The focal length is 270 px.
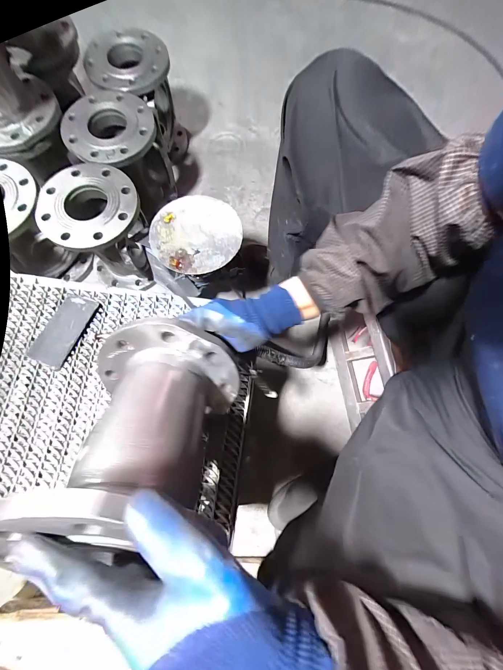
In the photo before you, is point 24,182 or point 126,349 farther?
point 24,182

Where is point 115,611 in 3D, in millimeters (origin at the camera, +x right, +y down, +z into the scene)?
(-78, 159, 155)

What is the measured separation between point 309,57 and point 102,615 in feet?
6.54

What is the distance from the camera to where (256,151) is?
82.1 centimetres

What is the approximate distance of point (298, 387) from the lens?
665mm

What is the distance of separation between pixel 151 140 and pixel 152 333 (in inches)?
19.63

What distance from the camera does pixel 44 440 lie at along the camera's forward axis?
443 mm

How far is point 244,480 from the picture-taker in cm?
60.3

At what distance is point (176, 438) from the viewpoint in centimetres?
26.0

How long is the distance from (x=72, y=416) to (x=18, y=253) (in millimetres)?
437

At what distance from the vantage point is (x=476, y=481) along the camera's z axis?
0.884 feet

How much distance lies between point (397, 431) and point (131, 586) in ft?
0.99

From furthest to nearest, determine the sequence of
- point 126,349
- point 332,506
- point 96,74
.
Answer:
point 96,74, point 126,349, point 332,506

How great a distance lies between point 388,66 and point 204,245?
3.564ft

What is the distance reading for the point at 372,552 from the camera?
248 millimetres

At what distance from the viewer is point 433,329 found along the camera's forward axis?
0.33 metres

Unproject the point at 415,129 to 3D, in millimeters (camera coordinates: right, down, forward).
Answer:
(203, -255, 333)

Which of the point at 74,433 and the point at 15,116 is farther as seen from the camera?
the point at 15,116

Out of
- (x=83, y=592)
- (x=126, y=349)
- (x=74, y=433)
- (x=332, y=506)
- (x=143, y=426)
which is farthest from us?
(x=74, y=433)

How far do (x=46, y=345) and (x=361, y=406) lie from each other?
25.66 inches

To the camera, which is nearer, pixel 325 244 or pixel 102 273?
pixel 325 244

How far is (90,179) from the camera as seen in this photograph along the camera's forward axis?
1.730 ft

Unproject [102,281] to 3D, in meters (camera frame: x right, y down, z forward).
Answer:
(-0.398, -0.144, 0.718)
